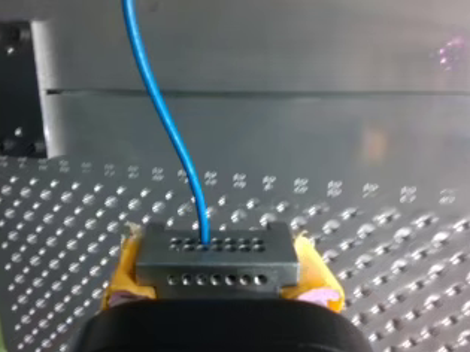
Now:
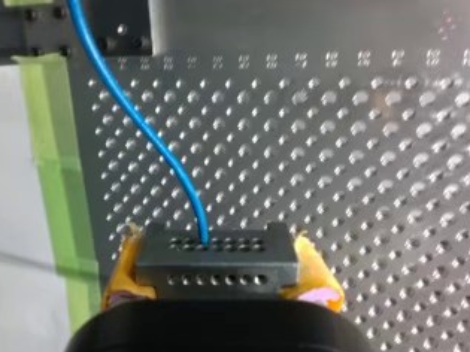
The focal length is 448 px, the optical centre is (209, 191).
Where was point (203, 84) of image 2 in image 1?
[97, 188]
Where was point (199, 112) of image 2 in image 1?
[94, 214]
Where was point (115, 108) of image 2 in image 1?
[17, 202]
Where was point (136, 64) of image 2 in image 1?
[34, 165]
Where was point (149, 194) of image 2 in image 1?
[51, 289]
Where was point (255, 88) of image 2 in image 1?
[144, 197]
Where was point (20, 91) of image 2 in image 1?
out of view
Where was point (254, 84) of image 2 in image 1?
[143, 193]
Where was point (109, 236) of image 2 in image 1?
[15, 326]
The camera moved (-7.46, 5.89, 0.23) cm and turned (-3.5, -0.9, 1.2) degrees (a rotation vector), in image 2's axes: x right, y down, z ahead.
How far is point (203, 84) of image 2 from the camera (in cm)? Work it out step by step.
Same point in image 1: (97, 188)
Lens distortion: small
With the camera's turn undone = (97, 188) rotated by (3.5, 0.9, -1.2) degrees = (104, 163)
Parallax in x = 104 - 203 = -99 px
Pixels from centre = 104 - 209 = -105 px
Depth = (focal length × move right - pixels from centre × move ahead) / parallax = (448 × (-7.46) - (-105) × 0.23) / (-99) = (-3342.08 - (-24.15)) / (-99) = -3317.93 / (-99) = 33.5 cm
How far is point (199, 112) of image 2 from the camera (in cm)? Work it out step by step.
Same point in image 1: (94, 214)
Lens distortion: small
With the camera's turn undone = (94, 214) rotated by (3.5, 0.9, -1.2) degrees = (102, 189)
Parallax in x = 102 - 199 = -97 px
Pixels from centre = 102 - 209 = -107 px
Depth = (focal length × move right - pixels from centre × move ahead) / parallax = (448 × (-7.46) - (-107) × 0.23) / (-97) = (-3342.08 - (-24.61)) / (-97) = -3317.47 / (-97) = 34.2 cm
